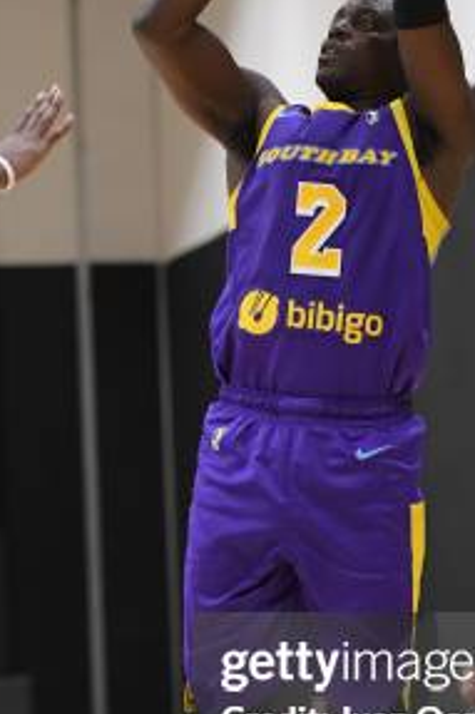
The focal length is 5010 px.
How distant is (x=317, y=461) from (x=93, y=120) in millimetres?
31671

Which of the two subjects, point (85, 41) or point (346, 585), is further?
point (85, 41)

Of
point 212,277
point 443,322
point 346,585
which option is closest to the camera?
point 346,585

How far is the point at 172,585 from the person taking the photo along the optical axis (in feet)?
135

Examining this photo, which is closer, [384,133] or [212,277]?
[384,133]

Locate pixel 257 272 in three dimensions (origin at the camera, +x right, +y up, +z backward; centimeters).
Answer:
(4, 17, -1028)

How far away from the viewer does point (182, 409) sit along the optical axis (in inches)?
1612

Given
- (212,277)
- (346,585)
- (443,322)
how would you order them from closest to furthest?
(346,585) < (443,322) < (212,277)

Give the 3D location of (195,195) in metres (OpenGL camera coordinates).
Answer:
(-0.34, 1.30, -40.38)

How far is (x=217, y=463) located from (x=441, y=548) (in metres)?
20.7

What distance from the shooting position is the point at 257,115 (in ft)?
34.9

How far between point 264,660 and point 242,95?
4.04 ft

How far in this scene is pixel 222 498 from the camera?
10264mm

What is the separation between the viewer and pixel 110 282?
137 feet

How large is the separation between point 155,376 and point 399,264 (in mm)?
31714

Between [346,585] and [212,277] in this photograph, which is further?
[212,277]

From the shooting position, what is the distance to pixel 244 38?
3679 cm

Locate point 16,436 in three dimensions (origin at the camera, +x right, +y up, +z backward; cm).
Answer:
(-184, -66, -4174)

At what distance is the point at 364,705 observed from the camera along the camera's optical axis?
10191mm

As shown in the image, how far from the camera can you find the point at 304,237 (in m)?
10.2

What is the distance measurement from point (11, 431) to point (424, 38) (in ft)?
104

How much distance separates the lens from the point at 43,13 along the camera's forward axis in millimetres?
42232

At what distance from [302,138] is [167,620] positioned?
31284mm
